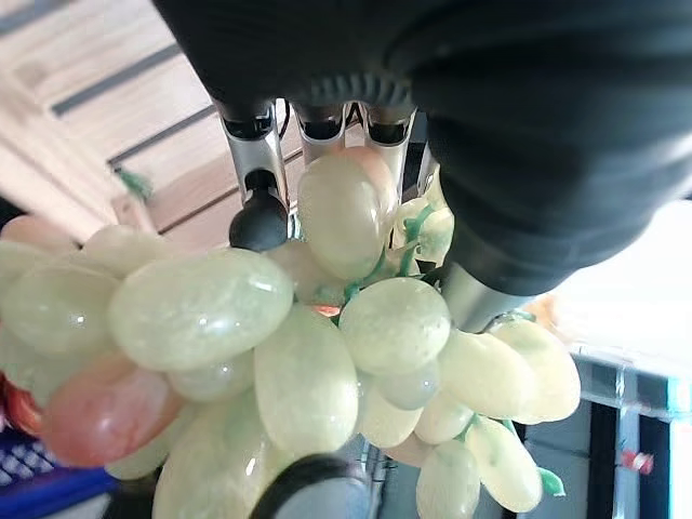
Pixel (x=319, y=75) and pixel (x=490, y=309): which one is nearer to the camera?
Answer:
pixel (x=319, y=75)
Pixel (x=420, y=199) and pixel (x=18, y=58): which one is nearer to the camera?
Answer:
pixel (x=420, y=199)
Pixel (x=353, y=168) and pixel (x=536, y=263): which one is nearer to the camera?
Answer:
pixel (x=536, y=263)
What distance is pixel (x=193, y=364) from the camera at (cm)? A rough figure will do.
Answer:
8 cm
Estimate how far pixel (x=353, y=168) lies from pixel (x=420, y=199) in the physical scene. Use cm. A rough figure will do.
Answer:
3 cm
Pixel (x=319, y=75) and pixel (x=536, y=263): distance (cm)? A rough figure will do.
Answer:
5 cm
In three-dimensional space, how far apart are pixel (x=18, y=58) and pixel (x=490, y=309) (cm)? A rough figure will do.
Answer:
45 cm
